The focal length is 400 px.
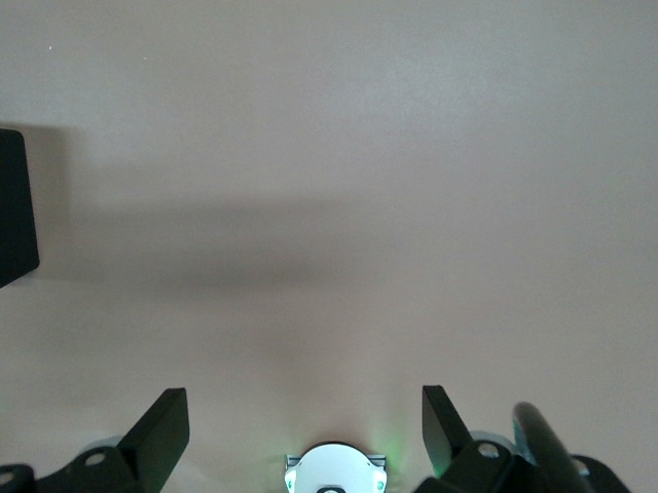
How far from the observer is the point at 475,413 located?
2.288ft

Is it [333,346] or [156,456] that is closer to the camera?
[156,456]

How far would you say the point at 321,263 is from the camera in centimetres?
63.9

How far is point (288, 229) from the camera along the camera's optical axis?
62.8 centimetres

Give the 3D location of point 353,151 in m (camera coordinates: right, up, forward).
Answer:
(0.032, 0.144, 0.591)

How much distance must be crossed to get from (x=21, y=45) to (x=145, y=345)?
0.499 m

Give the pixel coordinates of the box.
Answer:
[15, 205]

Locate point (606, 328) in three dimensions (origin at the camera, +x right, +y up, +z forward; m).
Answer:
(0.447, -0.130, 0.641)

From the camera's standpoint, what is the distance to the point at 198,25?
55.5 centimetres

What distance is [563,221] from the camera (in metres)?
0.600

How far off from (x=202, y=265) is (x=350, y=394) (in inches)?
13.41

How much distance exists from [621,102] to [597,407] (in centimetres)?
50.0

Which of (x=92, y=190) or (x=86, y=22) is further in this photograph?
(x=92, y=190)

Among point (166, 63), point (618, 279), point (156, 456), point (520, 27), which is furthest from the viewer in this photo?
point (618, 279)

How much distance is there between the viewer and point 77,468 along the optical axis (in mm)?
101

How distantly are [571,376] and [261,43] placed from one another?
2.373ft

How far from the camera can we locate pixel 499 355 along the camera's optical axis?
665mm

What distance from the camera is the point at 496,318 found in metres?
0.648
